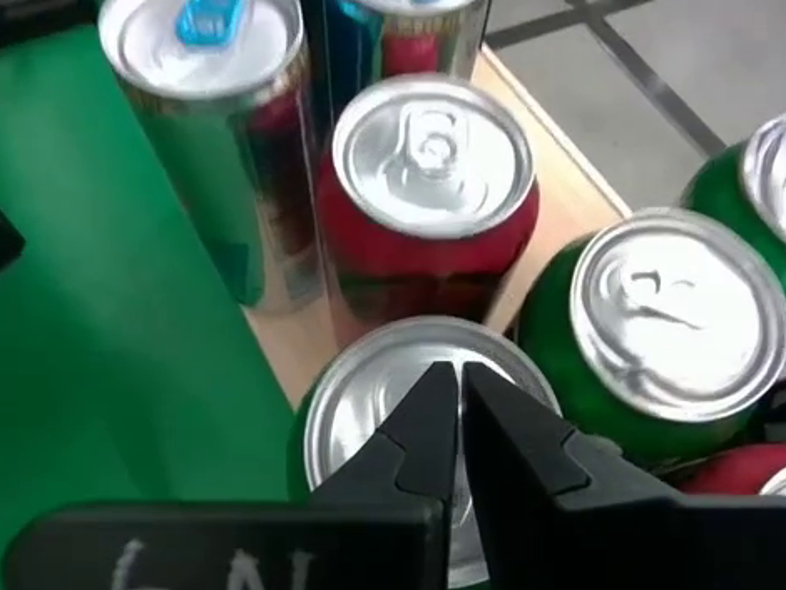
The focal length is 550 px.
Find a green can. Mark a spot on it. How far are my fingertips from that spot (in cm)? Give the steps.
Where the fingertips would meet: pixel (468, 389), depth ~ 10.9 cm
Green can: pixel (656, 323), depth ~ 12.3 cm
Forward = object depth - fingertip depth = 12.3 - 10.9 = 1.4 cm
Right of the fingertips ~ 4.4 cm
Down from the fingertips ~ -1.3 cm
Total distance = sqrt(forward**2 + right**2 + down**2) = sqrt(1.4**2 + 4.4**2 + (-1.3)**2) = 4.8 cm
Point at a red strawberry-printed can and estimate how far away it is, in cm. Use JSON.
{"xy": [771, 468], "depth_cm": 11.9}
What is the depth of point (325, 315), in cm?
24.8
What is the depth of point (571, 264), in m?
0.132
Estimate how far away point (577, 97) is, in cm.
149.1
